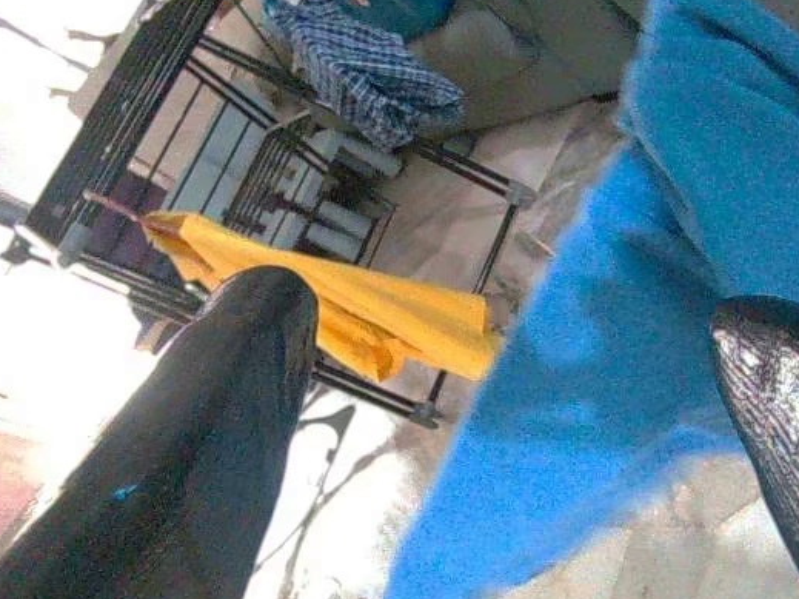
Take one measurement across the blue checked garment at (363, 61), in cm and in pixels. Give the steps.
Physical size ≈ 13.8 cm
Opposite edges: (326, 104), (388, 33)
Size in pixels = √((388 - 326)² + (104 - 33)²) = 94 px
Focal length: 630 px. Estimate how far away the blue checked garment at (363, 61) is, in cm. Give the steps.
Distance from the camera = focal length · physical size / size in pixels = 630 · 13.8 / 94 = 92.5 cm
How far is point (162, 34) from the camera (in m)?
0.917
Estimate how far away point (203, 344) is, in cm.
7.2
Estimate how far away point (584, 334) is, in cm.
13.9
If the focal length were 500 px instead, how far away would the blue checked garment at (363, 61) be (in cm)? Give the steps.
Distance from the camera = focal length · physical size / size in pixels = 500 · 13.8 / 94 = 73.4 cm
